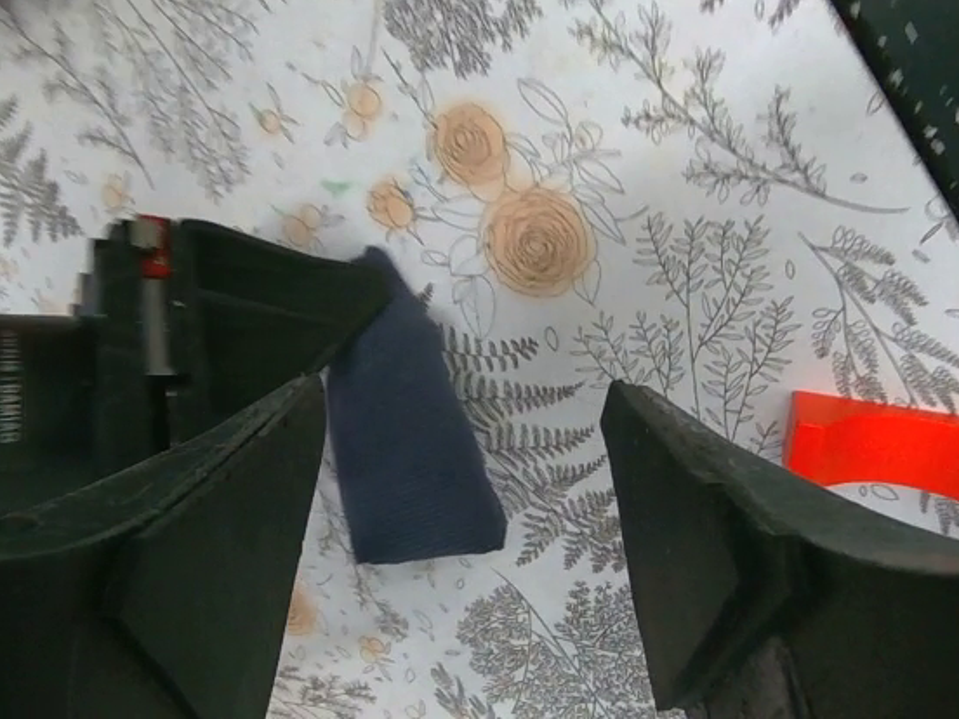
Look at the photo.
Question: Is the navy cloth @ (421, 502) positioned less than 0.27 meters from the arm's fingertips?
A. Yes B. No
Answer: A

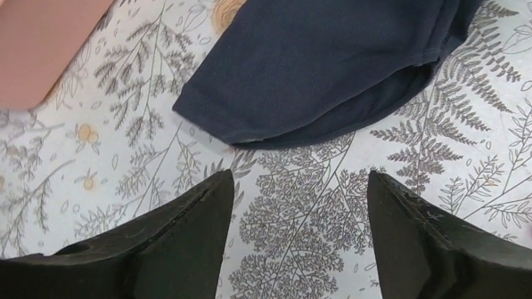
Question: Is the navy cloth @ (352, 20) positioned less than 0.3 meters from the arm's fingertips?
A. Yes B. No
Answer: A

